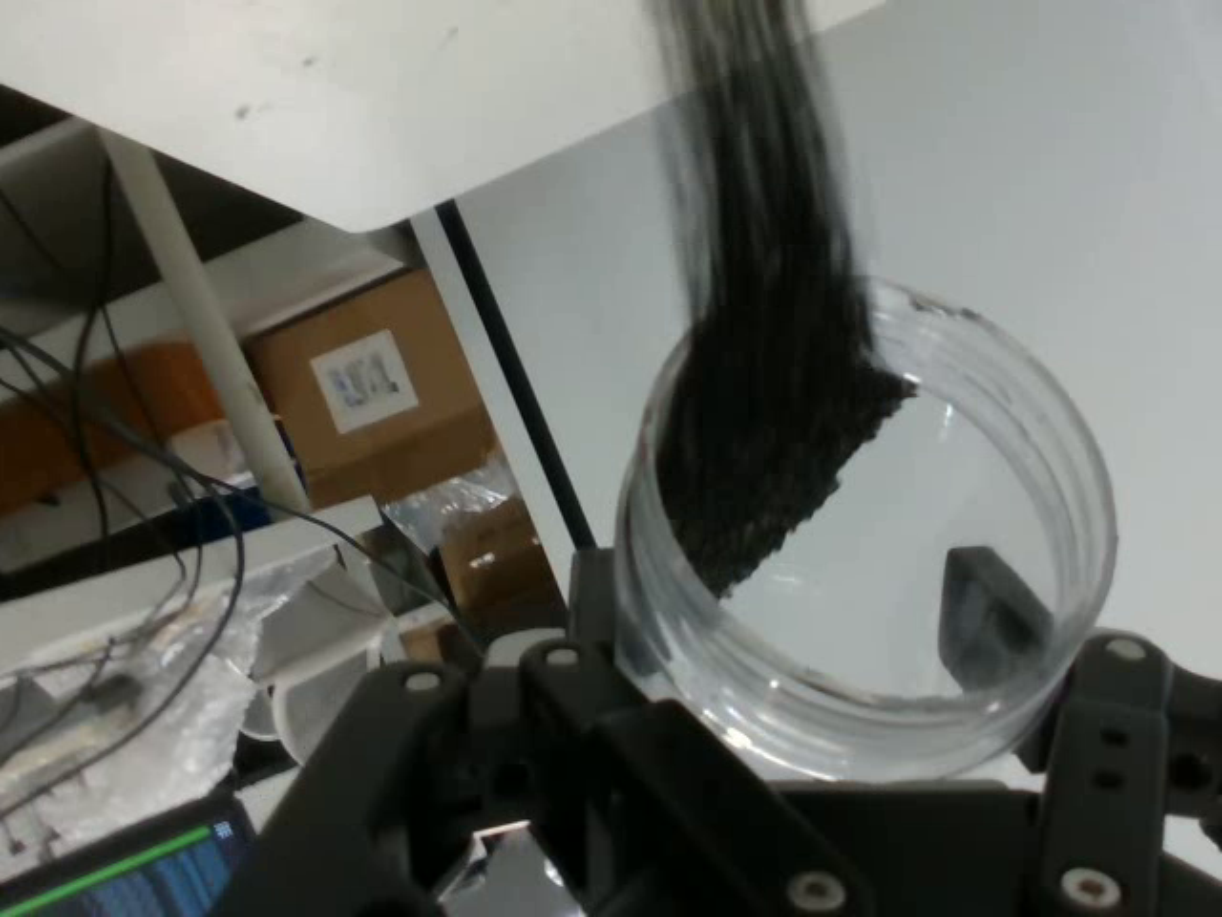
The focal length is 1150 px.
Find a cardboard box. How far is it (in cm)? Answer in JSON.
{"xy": [367, 381], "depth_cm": 131.9}
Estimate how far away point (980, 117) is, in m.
0.995
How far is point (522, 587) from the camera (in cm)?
188.6
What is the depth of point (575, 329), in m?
1.113
